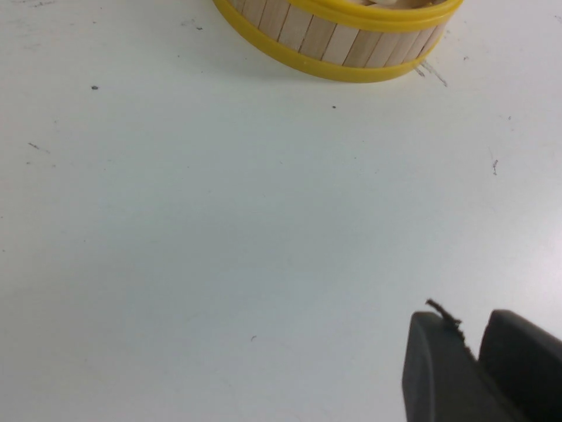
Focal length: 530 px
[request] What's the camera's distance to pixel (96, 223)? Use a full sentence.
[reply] Pixel (96, 223) is at a depth of 313 mm.
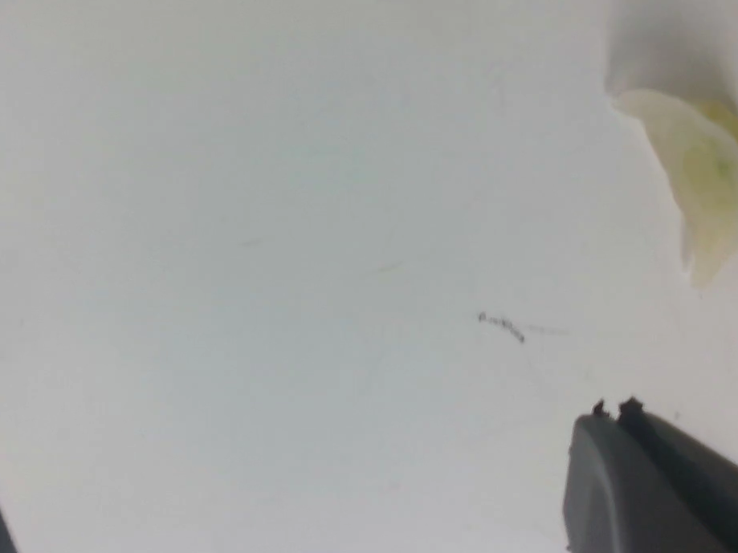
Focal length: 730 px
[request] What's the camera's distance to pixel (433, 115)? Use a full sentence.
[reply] Pixel (433, 115) is at a depth of 232 mm.
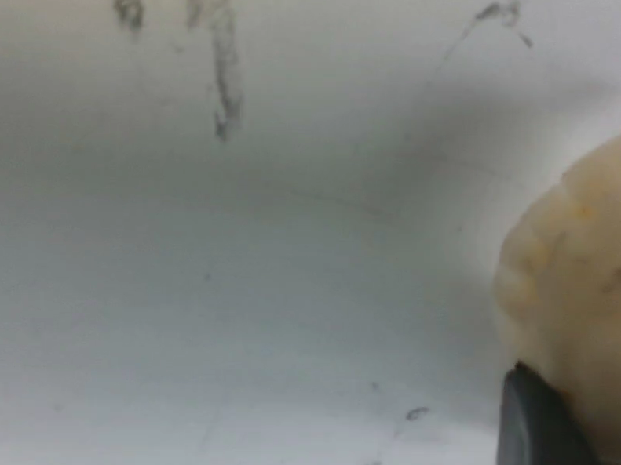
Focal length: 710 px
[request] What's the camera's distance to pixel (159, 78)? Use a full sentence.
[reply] Pixel (159, 78) is at a depth of 122 mm.
